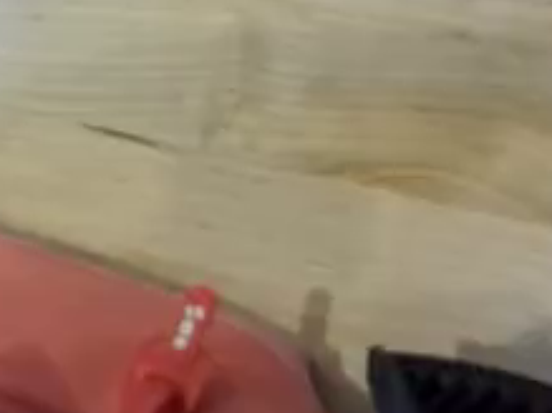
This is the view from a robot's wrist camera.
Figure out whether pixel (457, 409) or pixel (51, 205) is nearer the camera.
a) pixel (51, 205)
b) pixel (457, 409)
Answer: b) pixel (457, 409)
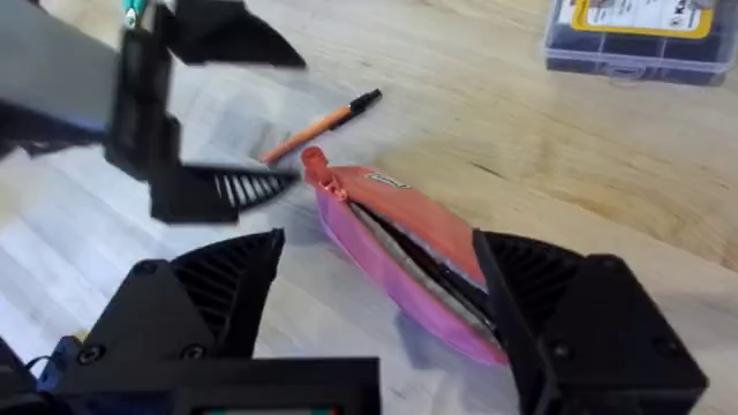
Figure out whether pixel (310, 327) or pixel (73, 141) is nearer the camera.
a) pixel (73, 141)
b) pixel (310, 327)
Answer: a) pixel (73, 141)
